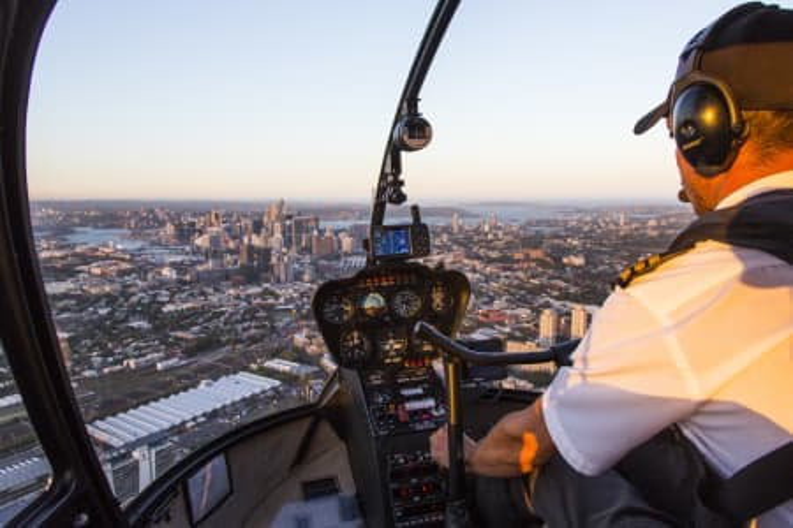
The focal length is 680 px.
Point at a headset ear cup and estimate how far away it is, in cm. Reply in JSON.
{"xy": [707, 129], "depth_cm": 71.8}
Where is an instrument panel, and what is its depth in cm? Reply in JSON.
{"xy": [388, 314], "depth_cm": 173.4}
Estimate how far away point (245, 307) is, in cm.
149.5
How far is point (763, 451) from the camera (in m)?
0.651
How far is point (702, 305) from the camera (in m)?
0.658
